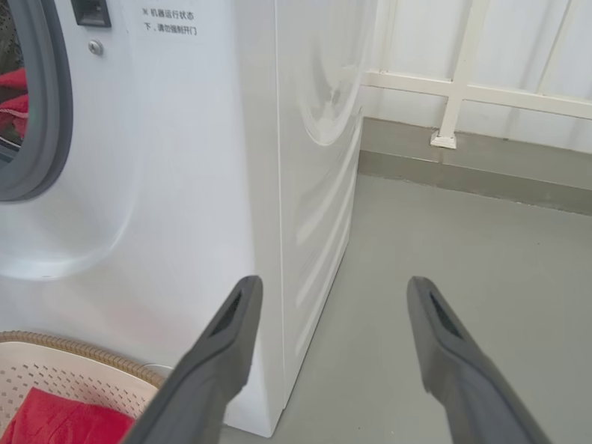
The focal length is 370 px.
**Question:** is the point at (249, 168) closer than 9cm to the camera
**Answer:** No.

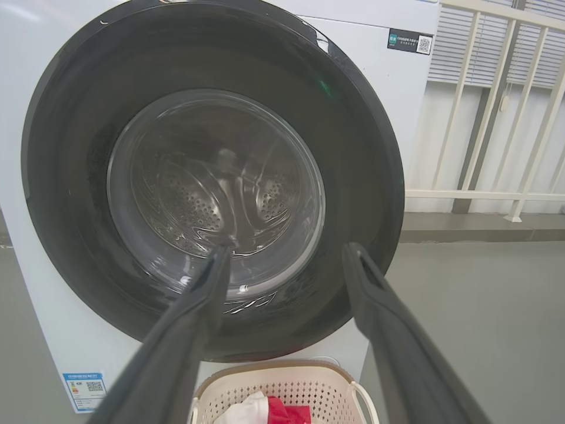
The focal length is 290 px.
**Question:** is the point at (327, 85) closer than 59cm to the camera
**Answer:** Yes.

